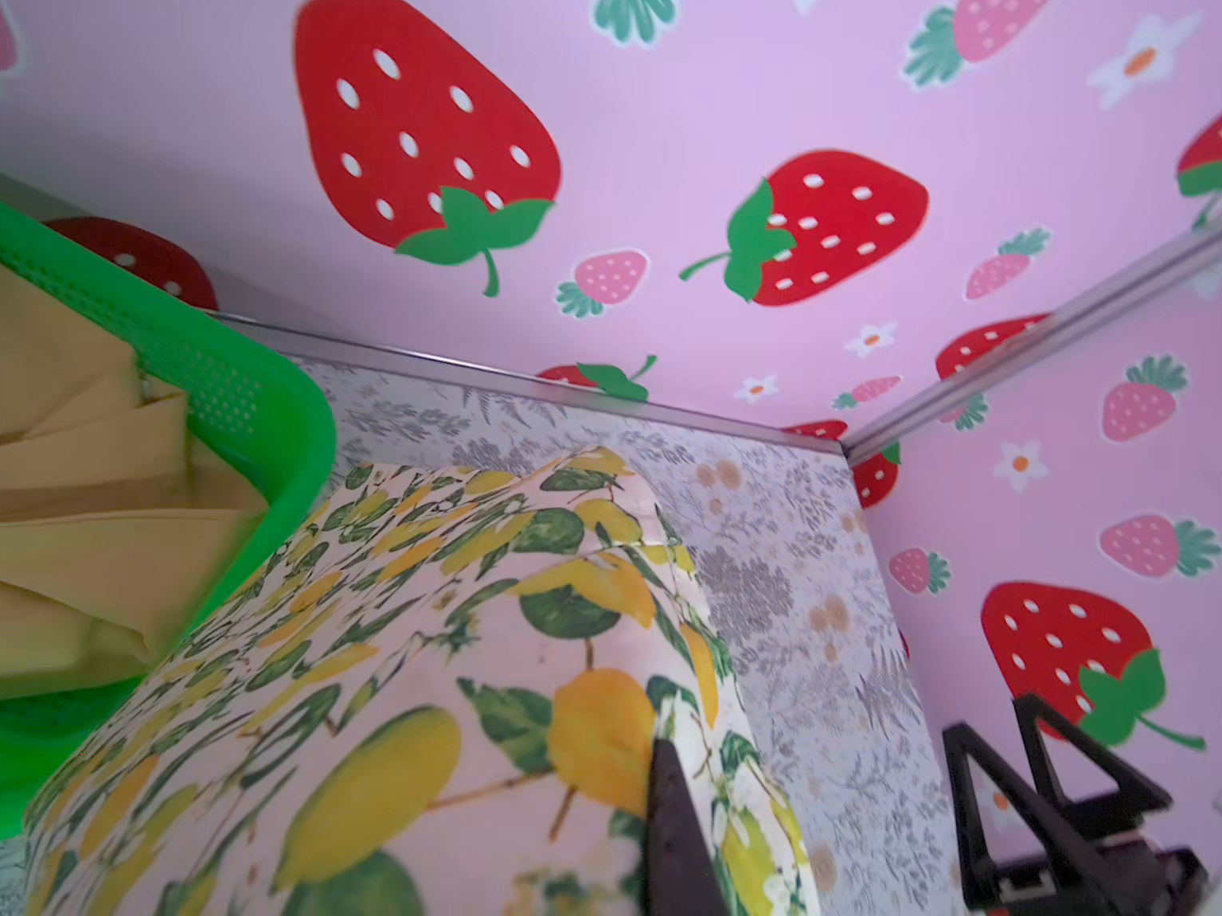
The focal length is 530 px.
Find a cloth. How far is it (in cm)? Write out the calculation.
Pixel: (76, 520)
Edge pixels: (82, 317), (82, 686)
Apparent size = 686 - 317 = 369 px
Actual size ≈ 21.3 cm
Depth = focal length * actual size / apparent size = 530 * 21.3 / 369 = 30.6 cm
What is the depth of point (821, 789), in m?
0.561
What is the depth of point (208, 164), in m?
0.313
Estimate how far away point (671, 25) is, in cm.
29.2
